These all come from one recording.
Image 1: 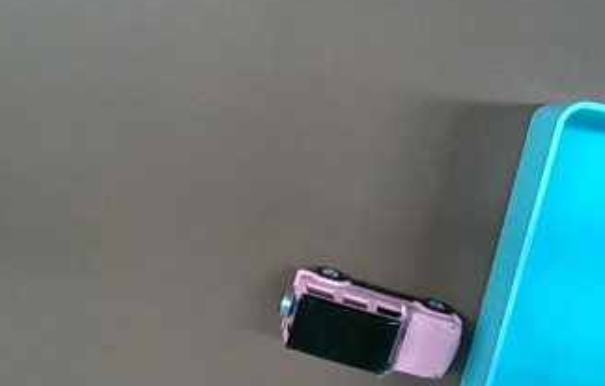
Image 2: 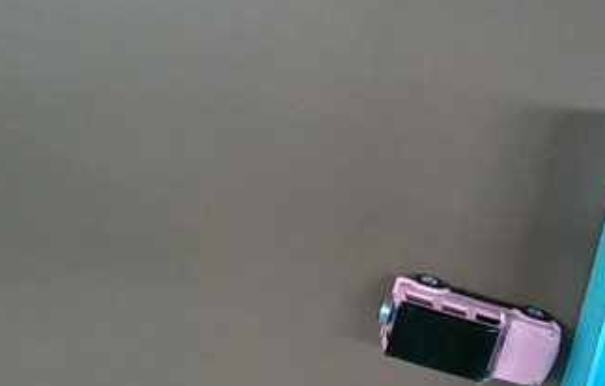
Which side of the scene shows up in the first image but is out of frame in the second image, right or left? Right.
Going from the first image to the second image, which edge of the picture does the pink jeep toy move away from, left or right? Left.
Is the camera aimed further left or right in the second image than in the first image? Left.
